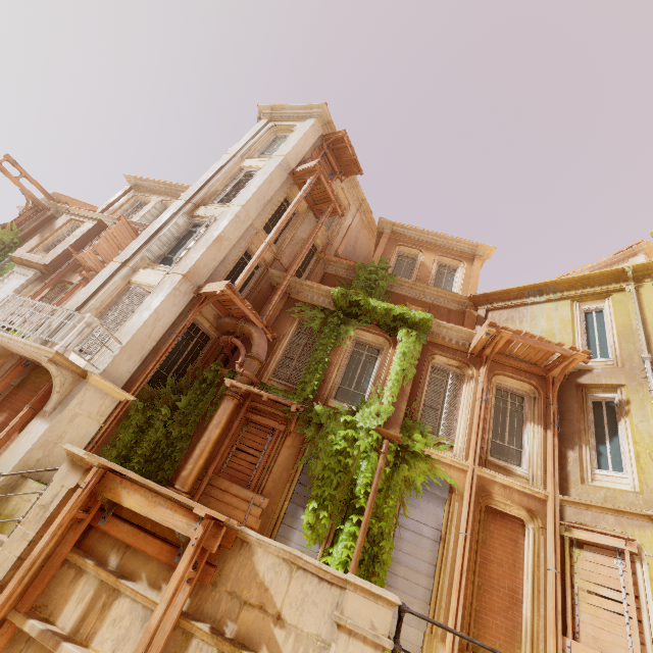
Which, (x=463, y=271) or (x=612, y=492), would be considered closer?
(x=612, y=492)

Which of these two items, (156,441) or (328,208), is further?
(328,208)

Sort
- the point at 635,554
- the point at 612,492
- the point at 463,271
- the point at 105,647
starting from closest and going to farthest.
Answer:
the point at 105,647, the point at 635,554, the point at 612,492, the point at 463,271

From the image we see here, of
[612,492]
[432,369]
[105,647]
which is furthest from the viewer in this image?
[432,369]

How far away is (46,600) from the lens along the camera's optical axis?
4023 millimetres

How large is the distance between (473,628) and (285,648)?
23.1 feet

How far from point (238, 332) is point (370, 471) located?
6.12 m

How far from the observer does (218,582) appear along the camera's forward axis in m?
4.06

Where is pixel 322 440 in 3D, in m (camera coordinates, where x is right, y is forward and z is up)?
(-0.11, 9.67, -3.37)

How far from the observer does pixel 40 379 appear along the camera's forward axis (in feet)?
29.6

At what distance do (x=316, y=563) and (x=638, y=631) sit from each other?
8.15 metres

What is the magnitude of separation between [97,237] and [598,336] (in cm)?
2454

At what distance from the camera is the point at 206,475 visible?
28.7ft

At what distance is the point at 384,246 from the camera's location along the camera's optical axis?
1784cm

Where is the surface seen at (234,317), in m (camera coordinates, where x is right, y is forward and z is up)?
(-3.22, 11.40, 0.30)

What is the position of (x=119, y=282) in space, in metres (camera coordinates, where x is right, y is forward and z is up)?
(-7.02, 11.09, 1.51)

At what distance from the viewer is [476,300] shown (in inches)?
605

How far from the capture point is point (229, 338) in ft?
34.1

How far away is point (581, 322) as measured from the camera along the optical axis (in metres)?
12.4

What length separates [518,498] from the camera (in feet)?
30.1

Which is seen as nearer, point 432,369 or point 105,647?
point 105,647

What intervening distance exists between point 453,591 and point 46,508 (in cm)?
870

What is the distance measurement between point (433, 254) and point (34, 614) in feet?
60.2
